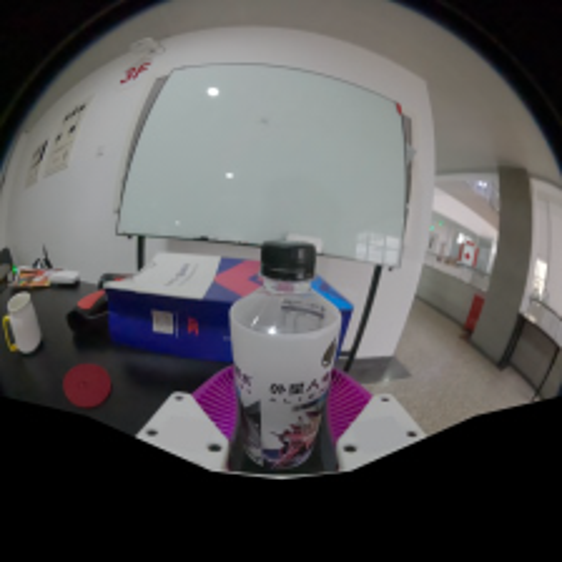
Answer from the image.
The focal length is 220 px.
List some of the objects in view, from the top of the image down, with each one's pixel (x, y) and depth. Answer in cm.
1. whiteboard: [239, 154], 71.3 cm
2. blue cardboard box: [176, 304], 30.0 cm

